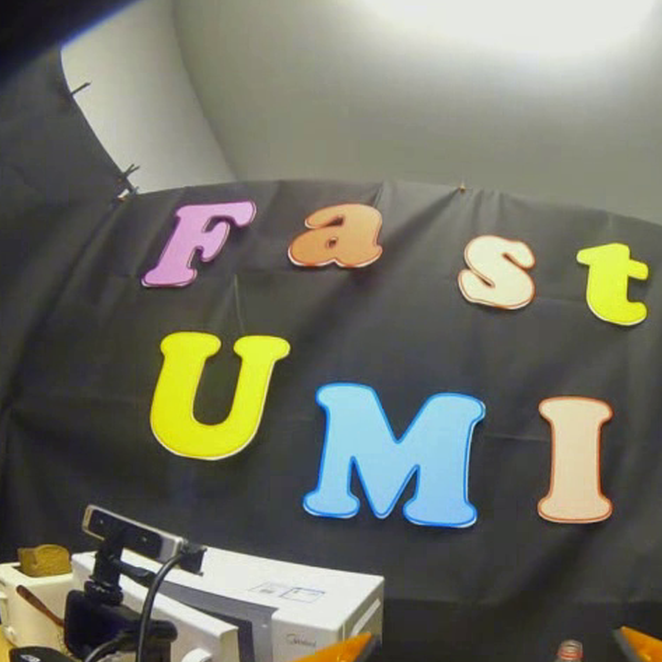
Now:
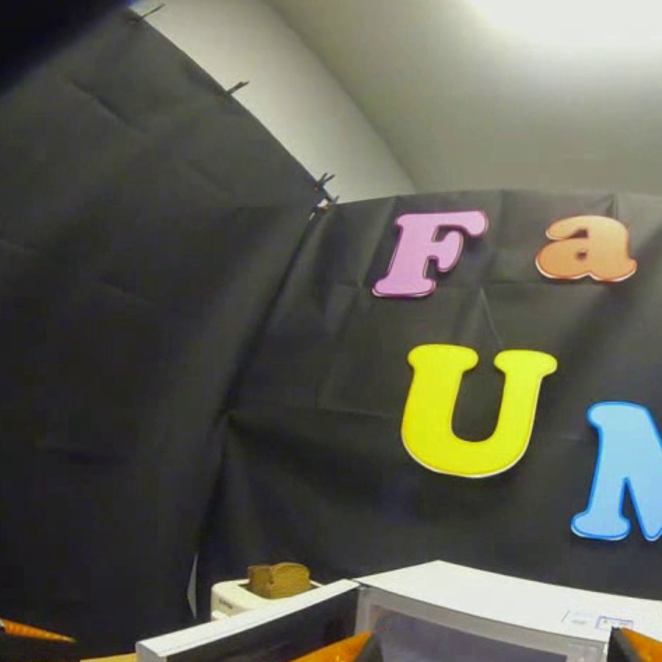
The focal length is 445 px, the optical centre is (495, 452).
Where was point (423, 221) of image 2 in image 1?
[199, 212]
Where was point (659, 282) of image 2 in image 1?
[403, 266]
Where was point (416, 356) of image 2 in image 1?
[167, 343]
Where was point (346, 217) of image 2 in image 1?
[136, 209]
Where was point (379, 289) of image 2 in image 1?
[148, 279]
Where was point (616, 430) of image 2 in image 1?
[343, 410]
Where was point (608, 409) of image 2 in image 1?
[336, 390]
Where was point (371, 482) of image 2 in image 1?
[126, 466]
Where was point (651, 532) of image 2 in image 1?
[380, 509]
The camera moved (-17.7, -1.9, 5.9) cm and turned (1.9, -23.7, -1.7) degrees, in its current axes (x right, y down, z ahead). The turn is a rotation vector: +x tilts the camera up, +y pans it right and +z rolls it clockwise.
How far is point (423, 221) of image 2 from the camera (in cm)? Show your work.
Match in image 1: (199, 212)
Lens distortion: too large to triangulate
Depth ≈ 110.7 cm
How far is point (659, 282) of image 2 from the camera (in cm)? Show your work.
Match in image 1: (403, 266)
Lens distortion: too large to triangulate
Depth ≈ 91.2 cm
